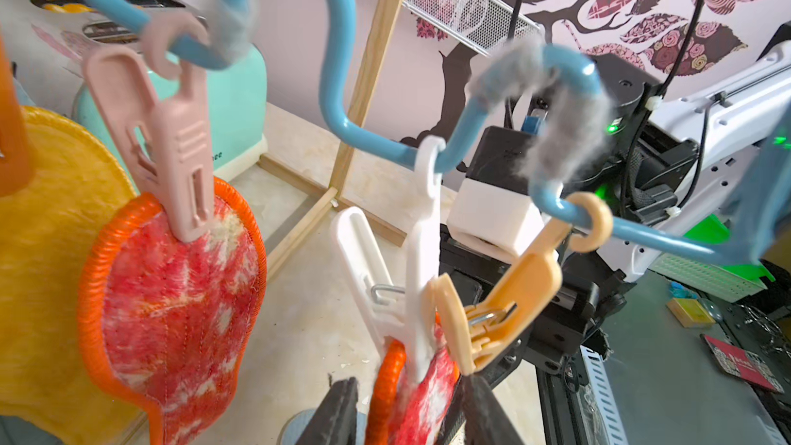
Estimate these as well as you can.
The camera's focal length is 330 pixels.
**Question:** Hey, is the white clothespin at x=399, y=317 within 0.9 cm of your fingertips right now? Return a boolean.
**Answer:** false

